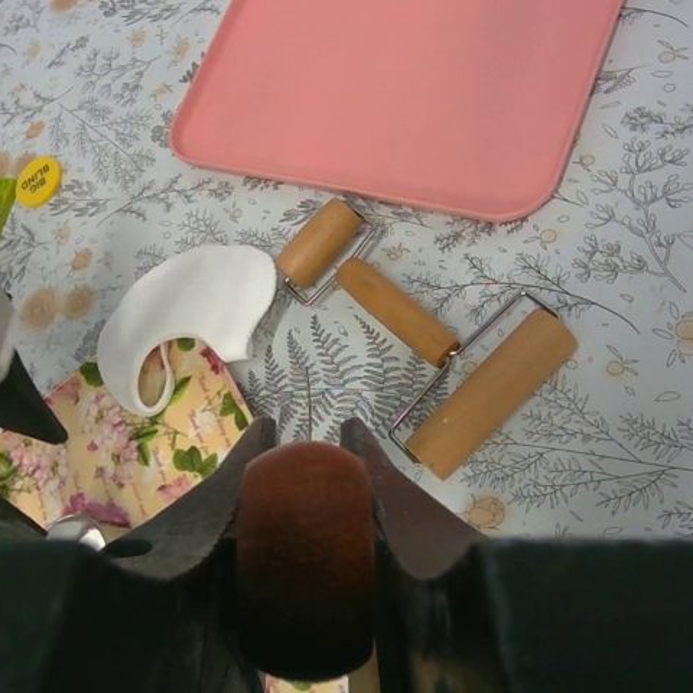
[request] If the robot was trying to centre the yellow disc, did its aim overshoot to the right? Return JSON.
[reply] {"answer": "yes"}
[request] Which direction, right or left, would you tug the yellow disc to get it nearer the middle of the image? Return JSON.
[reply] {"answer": "right"}
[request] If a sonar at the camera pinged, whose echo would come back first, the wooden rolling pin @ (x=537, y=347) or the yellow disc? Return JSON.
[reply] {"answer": "the wooden rolling pin"}
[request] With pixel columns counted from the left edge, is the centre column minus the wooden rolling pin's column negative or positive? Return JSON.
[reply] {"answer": "negative"}
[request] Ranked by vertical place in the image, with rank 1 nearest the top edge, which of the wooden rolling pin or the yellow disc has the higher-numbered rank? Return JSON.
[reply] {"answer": "the wooden rolling pin"}
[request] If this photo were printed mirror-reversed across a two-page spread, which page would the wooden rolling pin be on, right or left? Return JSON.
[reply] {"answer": "left"}
